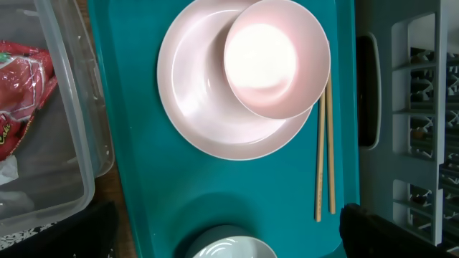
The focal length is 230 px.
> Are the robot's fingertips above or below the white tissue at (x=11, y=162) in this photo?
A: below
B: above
A
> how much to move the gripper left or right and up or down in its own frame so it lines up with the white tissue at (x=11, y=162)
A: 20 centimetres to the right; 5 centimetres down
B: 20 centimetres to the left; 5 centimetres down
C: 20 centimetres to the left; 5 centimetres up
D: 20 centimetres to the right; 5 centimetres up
B
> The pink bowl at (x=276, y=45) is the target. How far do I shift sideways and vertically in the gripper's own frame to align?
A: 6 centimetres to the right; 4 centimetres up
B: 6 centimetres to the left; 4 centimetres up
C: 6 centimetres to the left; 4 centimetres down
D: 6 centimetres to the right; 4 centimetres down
A
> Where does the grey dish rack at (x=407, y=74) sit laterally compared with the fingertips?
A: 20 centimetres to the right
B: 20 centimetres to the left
A
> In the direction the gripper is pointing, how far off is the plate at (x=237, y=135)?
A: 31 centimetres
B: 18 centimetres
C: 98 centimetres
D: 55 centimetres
B
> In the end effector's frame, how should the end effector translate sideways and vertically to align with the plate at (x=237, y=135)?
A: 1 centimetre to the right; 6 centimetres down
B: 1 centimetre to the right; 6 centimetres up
A
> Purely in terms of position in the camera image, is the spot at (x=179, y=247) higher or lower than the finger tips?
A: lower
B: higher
A
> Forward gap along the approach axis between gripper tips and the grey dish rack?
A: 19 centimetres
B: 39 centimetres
A
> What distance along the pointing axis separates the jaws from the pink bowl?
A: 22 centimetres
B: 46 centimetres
A
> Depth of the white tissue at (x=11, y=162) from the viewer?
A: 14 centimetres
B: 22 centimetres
B
